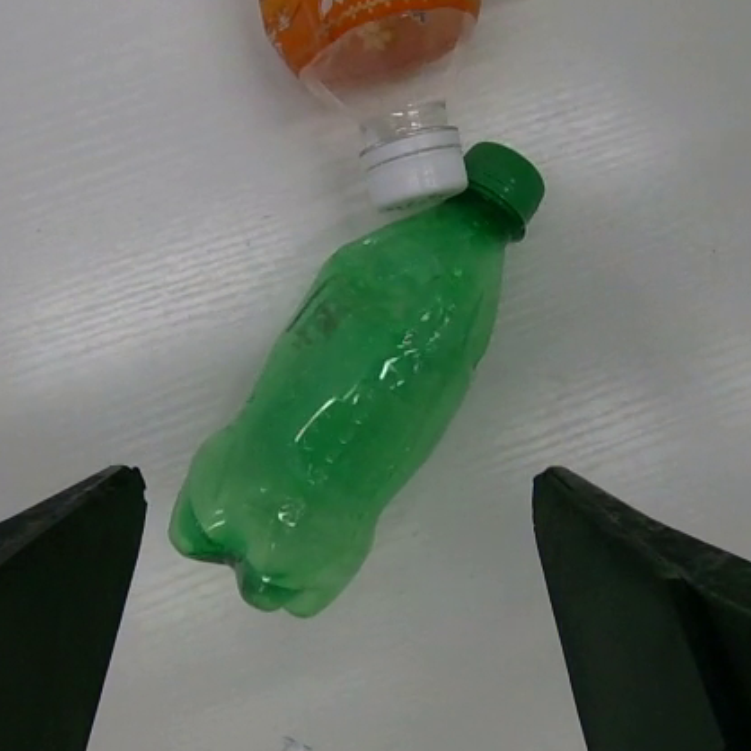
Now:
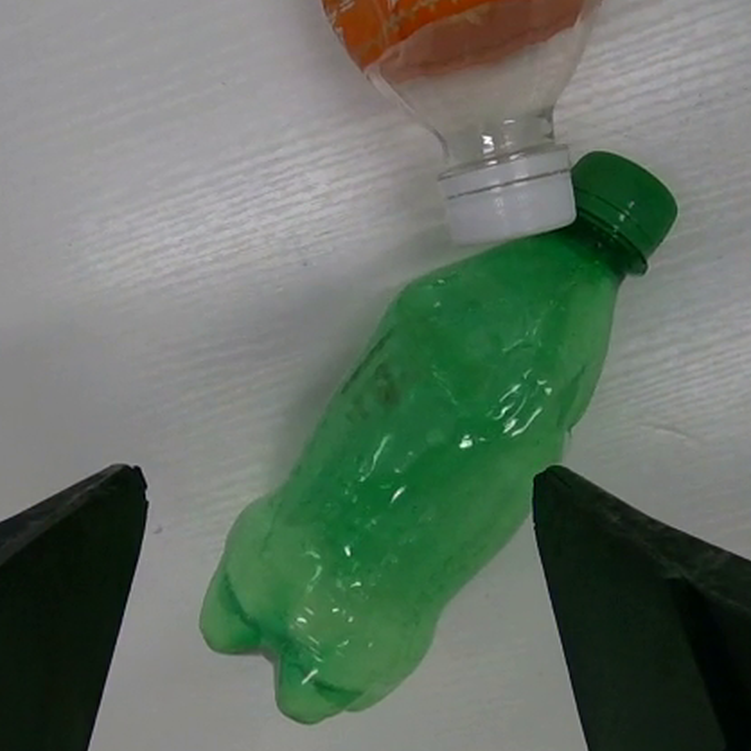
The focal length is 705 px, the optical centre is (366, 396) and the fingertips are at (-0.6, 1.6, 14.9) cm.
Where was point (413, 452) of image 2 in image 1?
[349, 372]
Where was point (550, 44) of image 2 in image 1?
[440, 61]
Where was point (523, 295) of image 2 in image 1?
[431, 245]
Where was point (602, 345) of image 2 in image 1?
[496, 286]
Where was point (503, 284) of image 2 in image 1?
[415, 239]
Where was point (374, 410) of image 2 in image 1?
[316, 337]
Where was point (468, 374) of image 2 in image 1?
[390, 307]
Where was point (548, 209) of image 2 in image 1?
[447, 173]
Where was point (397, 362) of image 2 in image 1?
[334, 300]
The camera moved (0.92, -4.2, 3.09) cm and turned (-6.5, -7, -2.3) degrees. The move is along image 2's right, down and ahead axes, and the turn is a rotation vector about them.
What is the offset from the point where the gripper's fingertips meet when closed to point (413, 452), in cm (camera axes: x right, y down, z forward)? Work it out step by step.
In image 1: (349, 372)
Lens distortion: small
Without the rotation = (349, 372) rotated by (6.5, 7, 2.3) degrees = (438, 292)
Disparity in y = 292 - 452 = -160 px
Pixels from centre = 292 - 396 = -104 px
Depth = (focal length * move down - pixels from centre * move ahead) / disparity = (705 * (-4.2) - (-104) * 3.09) / (-160) = (-2961 - (-321.36)) / (-160) = -2639.64 / (-160) = 16.5 cm
Right of the camera = (x - centre x) * depth / focal length = (413 - 366) * 16.5 / 705 = 1.1 cm
Down from the camera = (y - centre y) * depth / focal length = (452 - 396) * 16.5 / 705 = 1.3 cm
From the fingertips = (right, down, depth) - fingertips = (1.1, 1.3, 16.5) - (-0.6, 1.6, 14.9) = (1.7, -0.3, 1.6) cm
Would closing now pinch that exact spot? maybe
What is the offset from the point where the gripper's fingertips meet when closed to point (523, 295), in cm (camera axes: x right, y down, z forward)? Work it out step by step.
In image 1: (431, 245)
Lens distortion: small
Without the rotation = (431, 245) rotated by (6.5, 7, 2.3) degrees = (531, 160)
Disparity in y = 160 - 295 = -135 px
Pixels from centre = 160 - 396 = -236 px
Depth = (focal length * move down - pixels from centre * move ahead) / disparity = (705 * (-4.2) - (-236) * 3.09) / (-135) = (-2961 - (-729.24)) / (-135) = -2231.76 / (-135) = 16.5 cm
Right of the camera = (x - centre x) * depth / focal length = (523 - 366) * 16.5 / 705 = 3.7 cm
Down from the camera = (y - centre y) * depth / focal length = (295 - 396) * 16.5 / 705 = -2.4 cm
From the fingertips = (right, down, depth) - fingertips = (3.7, -2.4, 16.5) - (-0.6, 1.6, 14.9) = (4.3, -4.0, 1.6) cm
Would closing now pinch that exact spot? no
